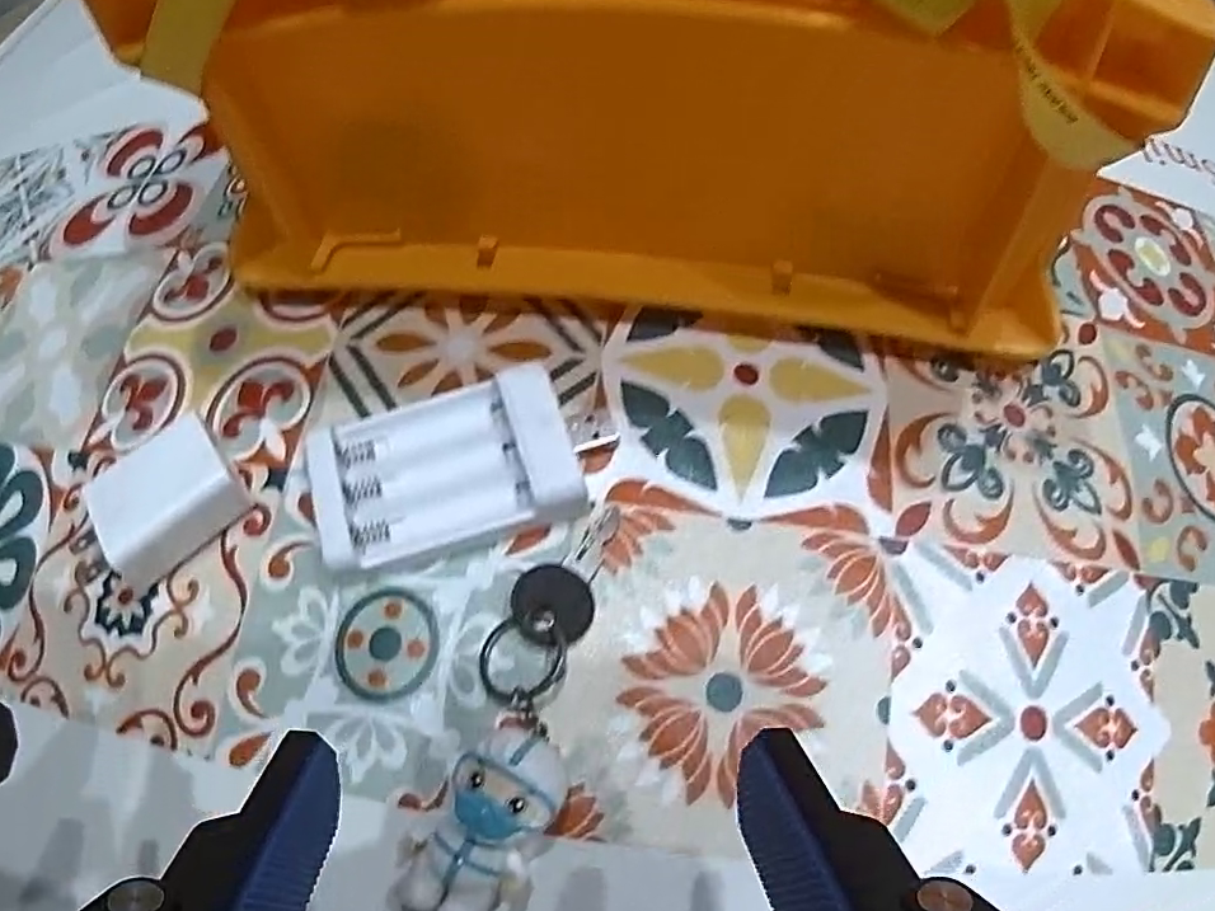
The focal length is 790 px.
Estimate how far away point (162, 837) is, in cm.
19.8
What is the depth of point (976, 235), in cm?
19.0
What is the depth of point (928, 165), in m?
0.17
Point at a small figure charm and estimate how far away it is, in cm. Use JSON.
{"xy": [478, 845], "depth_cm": 17.2}
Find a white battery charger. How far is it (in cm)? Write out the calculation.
Pixel: (441, 470)
Endpoints: (314, 511), (568, 435)
Span in pixels = √((568 - 314)² + (511 - 435)²) = 265 px
True span ≈ 7.4 cm
Depth = focal length · true span / span in pixels = 790 · 7.4 / 265 = 22.1 cm
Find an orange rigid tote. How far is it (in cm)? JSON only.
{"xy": [651, 92], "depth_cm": 17.0}
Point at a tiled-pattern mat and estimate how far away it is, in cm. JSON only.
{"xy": [1159, 560], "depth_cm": 19.6}
